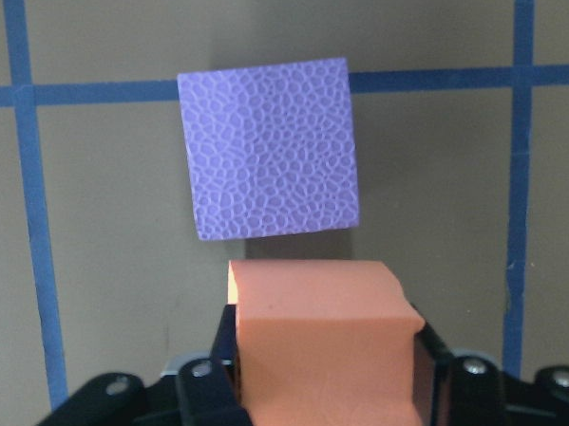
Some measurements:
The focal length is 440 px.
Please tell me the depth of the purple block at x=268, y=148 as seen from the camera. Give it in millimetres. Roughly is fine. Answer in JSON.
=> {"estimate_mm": 153}
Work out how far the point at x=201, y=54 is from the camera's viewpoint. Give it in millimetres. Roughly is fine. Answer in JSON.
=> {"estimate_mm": 209}
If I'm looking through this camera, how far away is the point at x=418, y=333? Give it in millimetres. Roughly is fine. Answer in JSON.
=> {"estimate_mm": 131}
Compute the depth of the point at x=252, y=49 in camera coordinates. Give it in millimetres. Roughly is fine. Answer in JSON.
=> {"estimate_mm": 209}
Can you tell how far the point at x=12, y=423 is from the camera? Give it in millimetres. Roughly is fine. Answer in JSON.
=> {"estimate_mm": 234}
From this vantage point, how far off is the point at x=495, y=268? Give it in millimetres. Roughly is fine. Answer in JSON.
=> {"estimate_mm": 227}
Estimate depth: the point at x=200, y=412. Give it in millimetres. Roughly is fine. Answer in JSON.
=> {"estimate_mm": 87}
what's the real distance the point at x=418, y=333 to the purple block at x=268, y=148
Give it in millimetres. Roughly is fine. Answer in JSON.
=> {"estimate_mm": 77}
